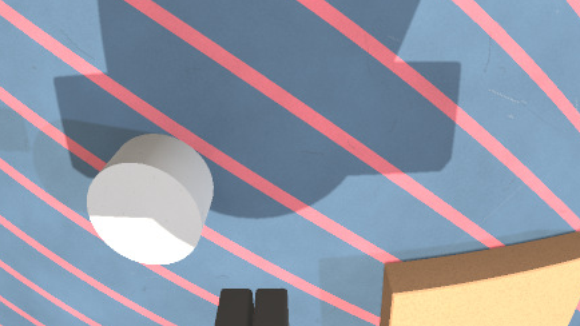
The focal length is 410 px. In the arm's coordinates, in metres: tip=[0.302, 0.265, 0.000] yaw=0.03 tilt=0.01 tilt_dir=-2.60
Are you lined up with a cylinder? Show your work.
Cylinder: pixel (151, 199)
Going straight down, the gripper lands at: (270, 174)
Gap right in the picture: about -0.039 m
Gap up in the picture: about 0.003 m
Picture right, in the arm's axes = (cos(yaw), sin(yaw)) = (cos(0.03), sin(0.03)) = (1.000, 0.030)
Picture up, in the arm's axes = (-sin(yaw), cos(yaw)) = (-0.030, 1.000)
Move = gap right * picture right + gap up * picture up = -0.039 * (1.000, 0.030) + 0.003 * (-0.030, 1.000) = (-0.039, 0.002) m
New position = tip + move = (0.302, 0.265) + (-0.039, 0.002) = (0.263, 0.267) m
Length of the move = sqrt((-0.039)^2 + 0.002^2) = 0.039 m
Lined up (within 0.02 m)? 0.039 >= 0.02, so no
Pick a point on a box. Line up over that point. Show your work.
Box: pixel (475, 323)
Going straight down, the gripper lands at: (270, 174)
Gap right in the picture: about 0.092 m
Gap up in the picture: about -0.074 m
Picture right, in the arm's axes = (cos(yaw), sin(yaw)) = (cos(0.03), sin(0.03)) = (1.000, 0.030)
Picture up, in the arm's axes = (-sin(yaw), cos(yaw)) = (-0.030, 1.000)
Move = gap right * picture right + gap up * picture up = 0.092 * (1.000, 0.030) + (-0.074) * (-0.030, 1.000) = (0.094, -0.071) m
New position = tip + move = (0.302, 0.265) + (0.094, -0.071) = (0.396, 0.194) m
Length of the move = sqrt(0.094^2 + (-0.071)^2) = 0.118 m
Lined up to begin with (within 0.02 m)? 0.118 >= 0.02, so no
